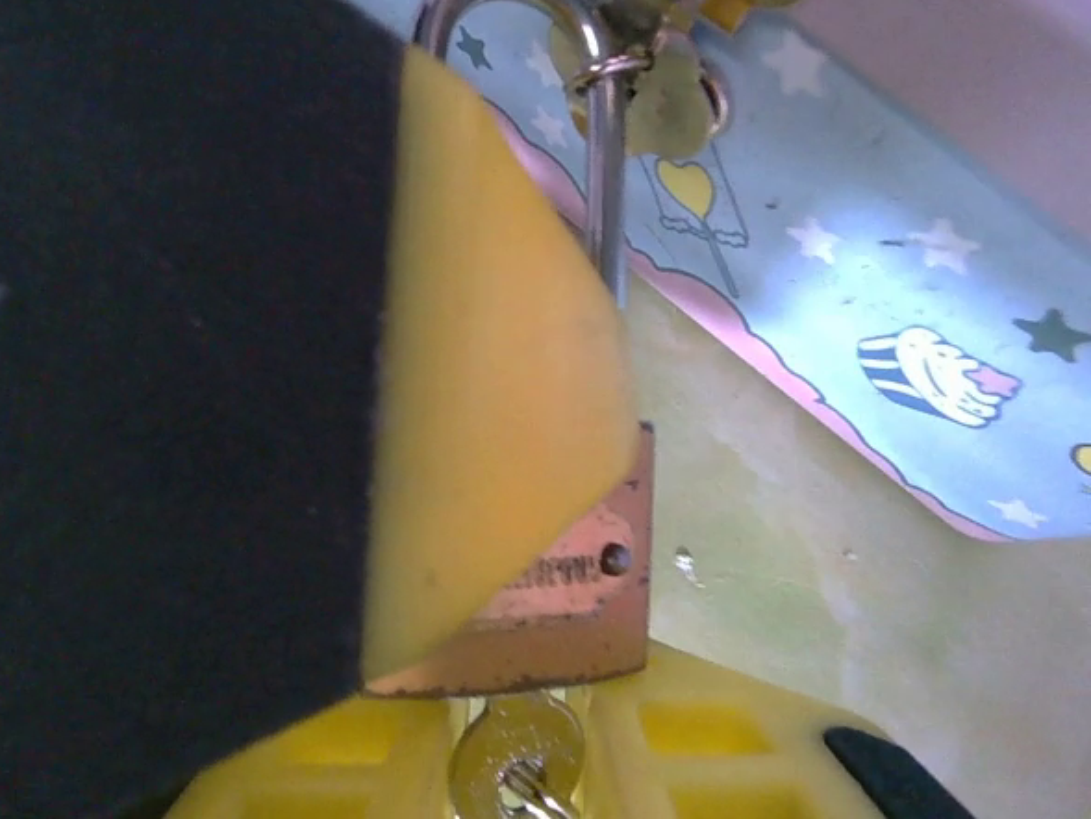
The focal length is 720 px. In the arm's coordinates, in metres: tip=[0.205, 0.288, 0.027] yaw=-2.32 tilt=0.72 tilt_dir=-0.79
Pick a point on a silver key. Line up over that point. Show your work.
Silver key: pixel (526, 769)
Where the gripper would land: (517, 658)
Offset right in the picture ≈ 0.000 m
Offset up in the picture ≈ -0.009 m
Picture right, in the arm's axes = (cos(yaw), sin(yaw)) = (cos(-2.32), sin(-2.32)) = (-0.681, -0.732)
Picture up, in the arm's axes = (-sin(yaw), cos(yaw)) = (0.732, -0.681)
Move = offset right × picture right + offset up × picture up = 0.000 × (-0.681, -0.732) + (-0.009) × (0.732, -0.681) = (-0.007, 0.006) m
Goal = tip + move = (0.205, 0.288) + (-0.007, 0.006) = (0.198, 0.294) m
Length of the move = √((-0.007)² + 0.006²) = 0.009 m
Lined up already (within 0.02 m)? 0.009 < 0.02, so yes
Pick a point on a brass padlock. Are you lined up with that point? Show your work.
Brass padlock: pixel (558, 582)
Where the gripper would land: (517, 658)
Offset right in the picture ≈ 0.003 m
Offset up in the picture ≈ 0.008 m
Picture right, in the arm's axes = (cos(yaw), sin(yaw)) = (cos(-2.32), sin(-2.32)) = (-0.681, -0.732)
Picture up, in the arm's axes = (-sin(yaw), cos(yaw)) = (0.732, -0.681)
Move = offset right × picture right + offset up × picture up = 0.003 × (-0.681, -0.732) + 0.008 × (0.732, -0.681) = (0.004, -0.008) m
Goal = tip + move = (0.205, 0.288) + (0.004, -0.008) = (0.209, 0.280) m
Length of the move = √(0.004² + (-0.008)²) = 0.009 m
Lined up (within 0.02 m)? 0.009 < 0.02, so yes
